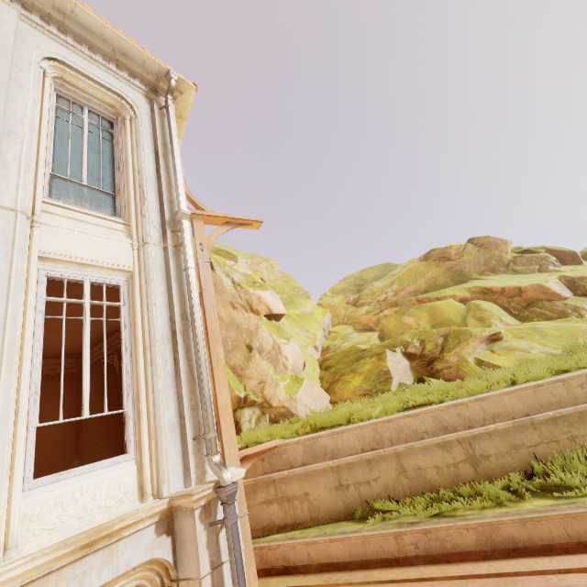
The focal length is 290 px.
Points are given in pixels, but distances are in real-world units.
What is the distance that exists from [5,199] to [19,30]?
3.43m

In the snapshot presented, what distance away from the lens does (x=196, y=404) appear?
178 inches

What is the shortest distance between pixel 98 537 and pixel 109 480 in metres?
0.63

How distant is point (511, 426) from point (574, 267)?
1509cm

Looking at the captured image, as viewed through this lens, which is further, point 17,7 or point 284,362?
point 284,362

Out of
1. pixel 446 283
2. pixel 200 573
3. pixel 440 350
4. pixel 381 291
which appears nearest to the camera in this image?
pixel 200 573

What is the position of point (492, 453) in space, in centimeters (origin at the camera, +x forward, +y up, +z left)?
(561, -306, -380)

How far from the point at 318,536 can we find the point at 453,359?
6.75 meters

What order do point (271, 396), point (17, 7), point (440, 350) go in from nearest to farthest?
1. point (17, 7)
2. point (271, 396)
3. point (440, 350)

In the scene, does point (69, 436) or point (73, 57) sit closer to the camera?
point (73, 57)

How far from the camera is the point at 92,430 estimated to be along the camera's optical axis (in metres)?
8.96

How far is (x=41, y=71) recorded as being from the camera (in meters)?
4.99

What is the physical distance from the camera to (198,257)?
6.10 metres

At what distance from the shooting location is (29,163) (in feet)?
13.8

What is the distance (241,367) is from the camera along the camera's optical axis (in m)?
9.48

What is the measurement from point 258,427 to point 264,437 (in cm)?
199

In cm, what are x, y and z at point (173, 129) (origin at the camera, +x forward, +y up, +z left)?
(629, 351, 256)

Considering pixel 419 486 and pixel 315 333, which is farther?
pixel 315 333

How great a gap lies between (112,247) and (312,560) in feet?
21.0

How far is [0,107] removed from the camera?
408 centimetres

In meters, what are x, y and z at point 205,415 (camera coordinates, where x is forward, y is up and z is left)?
(4.31, -1.79, 1.29)

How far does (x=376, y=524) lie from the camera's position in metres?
5.25

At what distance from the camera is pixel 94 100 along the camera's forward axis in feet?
18.9
